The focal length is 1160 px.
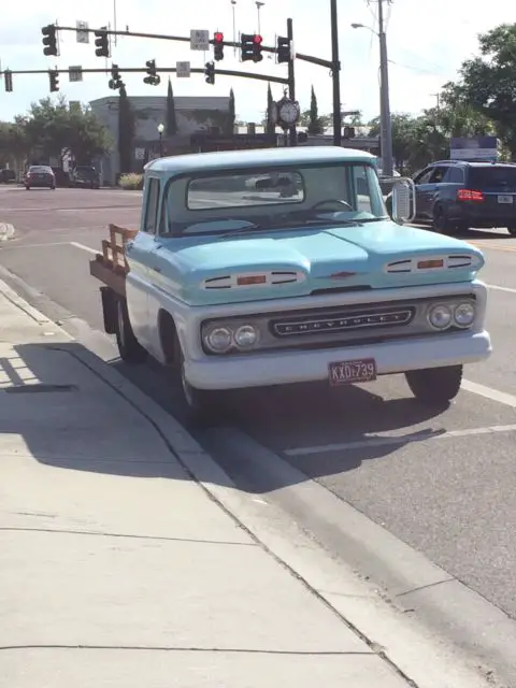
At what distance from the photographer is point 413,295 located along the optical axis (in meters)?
7.68

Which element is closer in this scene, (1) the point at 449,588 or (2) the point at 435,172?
(1) the point at 449,588

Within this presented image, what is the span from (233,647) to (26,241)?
26563 mm

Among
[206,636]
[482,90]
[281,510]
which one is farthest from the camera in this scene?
[482,90]

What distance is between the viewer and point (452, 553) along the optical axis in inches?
217

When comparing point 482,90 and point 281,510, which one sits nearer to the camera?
point 281,510

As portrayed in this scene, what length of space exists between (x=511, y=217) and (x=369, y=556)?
19774 mm

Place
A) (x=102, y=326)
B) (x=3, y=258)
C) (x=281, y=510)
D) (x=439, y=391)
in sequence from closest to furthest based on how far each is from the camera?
(x=281, y=510) < (x=439, y=391) < (x=102, y=326) < (x=3, y=258)

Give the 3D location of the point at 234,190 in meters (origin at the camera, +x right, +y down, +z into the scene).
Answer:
(-0.18, -1.18, 8.92)

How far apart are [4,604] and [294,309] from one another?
11.2 ft

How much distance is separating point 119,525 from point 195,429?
2.48m

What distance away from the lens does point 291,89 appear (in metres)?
38.2

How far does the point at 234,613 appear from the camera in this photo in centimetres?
462

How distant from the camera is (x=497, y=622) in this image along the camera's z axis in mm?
4703

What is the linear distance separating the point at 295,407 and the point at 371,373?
4.30 feet

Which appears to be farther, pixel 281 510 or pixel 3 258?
pixel 3 258

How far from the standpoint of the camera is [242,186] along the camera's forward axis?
352 inches

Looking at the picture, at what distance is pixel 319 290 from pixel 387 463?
123 cm

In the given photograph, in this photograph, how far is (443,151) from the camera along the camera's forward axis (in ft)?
203

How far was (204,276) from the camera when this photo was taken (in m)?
7.34

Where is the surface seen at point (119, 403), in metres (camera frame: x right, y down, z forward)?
(-1.08, 0.47, 9.05)

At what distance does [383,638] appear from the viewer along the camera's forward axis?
14.8 feet

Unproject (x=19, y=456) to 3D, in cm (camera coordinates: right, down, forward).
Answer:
(-148, 70, 718)
